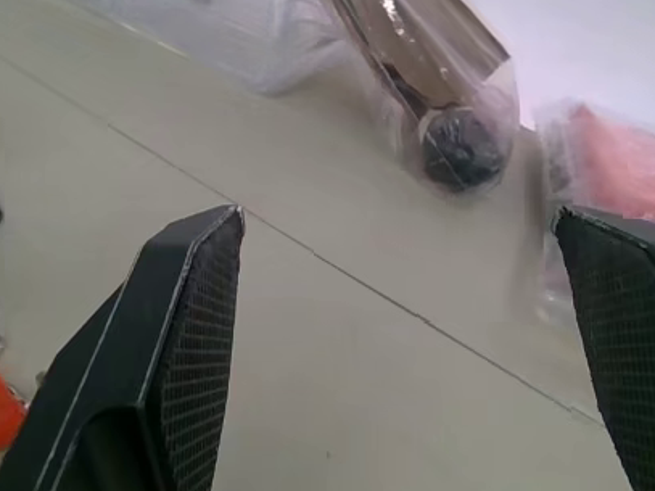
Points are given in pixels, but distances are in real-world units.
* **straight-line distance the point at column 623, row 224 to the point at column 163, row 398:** 6.3 centimeters
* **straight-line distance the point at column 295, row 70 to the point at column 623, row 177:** 24.0 centimeters
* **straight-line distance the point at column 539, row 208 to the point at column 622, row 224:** 43.1 centimeters
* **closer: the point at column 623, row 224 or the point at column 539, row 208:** the point at column 623, row 224
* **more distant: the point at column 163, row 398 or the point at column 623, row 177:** the point at column 623, row 177
